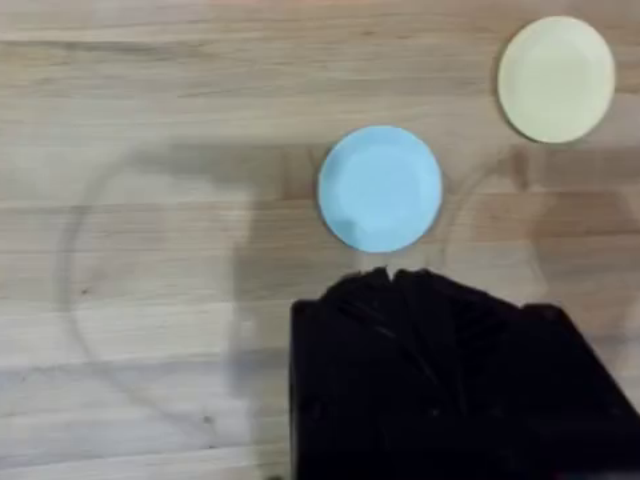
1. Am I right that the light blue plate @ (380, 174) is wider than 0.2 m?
nope
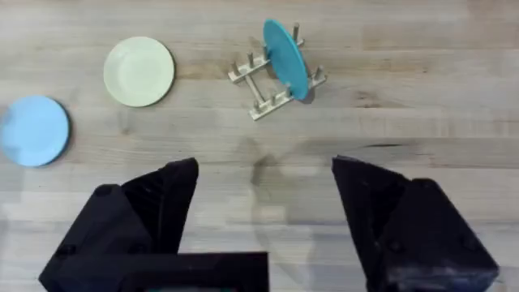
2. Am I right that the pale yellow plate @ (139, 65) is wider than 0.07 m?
yep
